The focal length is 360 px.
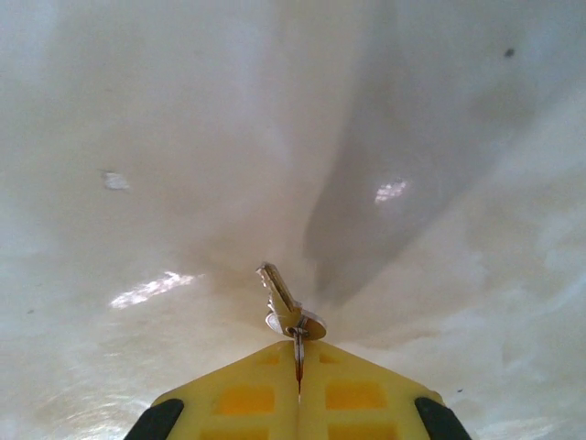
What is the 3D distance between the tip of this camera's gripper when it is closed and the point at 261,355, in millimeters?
16

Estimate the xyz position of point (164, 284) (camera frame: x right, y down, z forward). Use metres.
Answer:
(-0.031, 0.015, 0.086)

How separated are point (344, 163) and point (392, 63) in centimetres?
2.1

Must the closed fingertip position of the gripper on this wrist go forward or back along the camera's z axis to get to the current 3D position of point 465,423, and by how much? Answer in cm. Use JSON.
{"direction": "forward", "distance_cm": 2.5}

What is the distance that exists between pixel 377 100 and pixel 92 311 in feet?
0.272

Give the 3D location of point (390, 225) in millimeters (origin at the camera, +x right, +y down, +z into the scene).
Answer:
(22, 0, 82)

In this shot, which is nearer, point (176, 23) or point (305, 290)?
point (176, 23)

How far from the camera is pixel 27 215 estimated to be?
0.076m

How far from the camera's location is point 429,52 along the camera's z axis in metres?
0.066

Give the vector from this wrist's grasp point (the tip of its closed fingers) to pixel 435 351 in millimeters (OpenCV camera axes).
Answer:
(40, 1, 8)

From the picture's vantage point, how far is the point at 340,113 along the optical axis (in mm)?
70

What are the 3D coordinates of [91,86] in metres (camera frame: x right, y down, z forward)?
(-0.037, -0.025, 0.065)

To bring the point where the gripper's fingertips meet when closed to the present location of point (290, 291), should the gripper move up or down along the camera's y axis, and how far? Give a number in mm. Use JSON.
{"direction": "up", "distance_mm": 18}

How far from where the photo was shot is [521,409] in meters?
0.116

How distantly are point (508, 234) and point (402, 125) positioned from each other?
3.9 centimetres

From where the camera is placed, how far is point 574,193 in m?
0.081

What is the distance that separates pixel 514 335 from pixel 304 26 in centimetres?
9.7

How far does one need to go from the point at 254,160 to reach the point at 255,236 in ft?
0.058

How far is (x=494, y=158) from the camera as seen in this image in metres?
0.076

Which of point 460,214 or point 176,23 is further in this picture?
point 460,214

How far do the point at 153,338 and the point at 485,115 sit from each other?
0.094 meters

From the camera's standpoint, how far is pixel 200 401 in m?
0.063

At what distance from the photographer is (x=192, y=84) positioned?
2.61 inches

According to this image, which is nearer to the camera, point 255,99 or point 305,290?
point 255,99

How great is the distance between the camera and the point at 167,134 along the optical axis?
0.070 m
